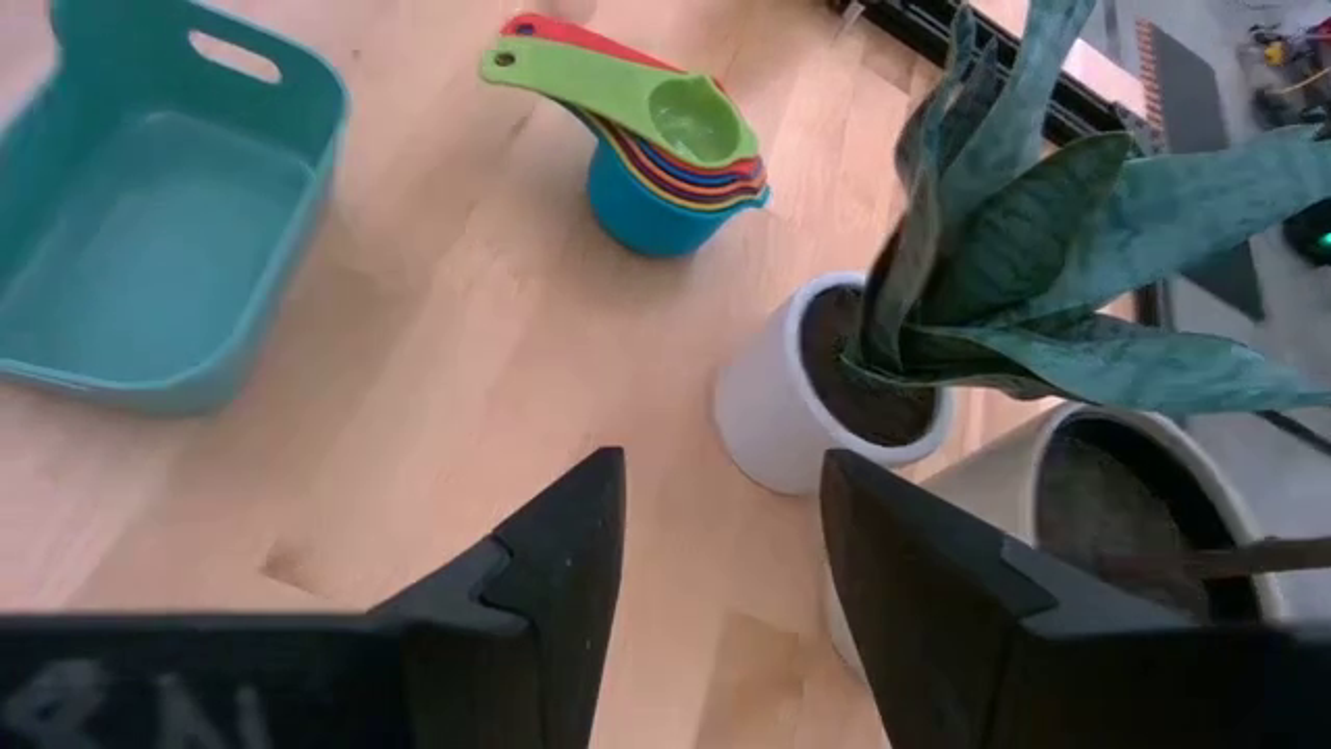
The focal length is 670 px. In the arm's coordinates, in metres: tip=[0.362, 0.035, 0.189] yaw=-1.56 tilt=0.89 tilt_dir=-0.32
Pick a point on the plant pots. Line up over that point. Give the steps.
Plant pots: at (818, 406)
Going straight down, the gripper lands at: (503, 621)
Error right in the image: about 0.113 m
Error up in the image: about 0.086 m
Image right, in the arm's axes = (cos(yaw), sin(yaw)) = (cos(-1.56), sin(-1.56)) = (0.011, -1.000)
Image up, in the arm's axes = (-sin(yaw), cos(yaw)) = (1.000, 0.011)
Move = error right * image right + error up * image up = 0.113 * (0.011, -1.000) + 0.086 * (1.000, 0.011) = (0.087, -0.112) m
Target = tip + move = (0.362, 0.035) + (0.087, -0.112) = (0.449, -0.077) m
Length of the move = sqrt(0.087^2 + (-0.112)^2) = 0.142 m
Lined up before the move (within 0.02 m)? 0.142 >= 0.02, so no
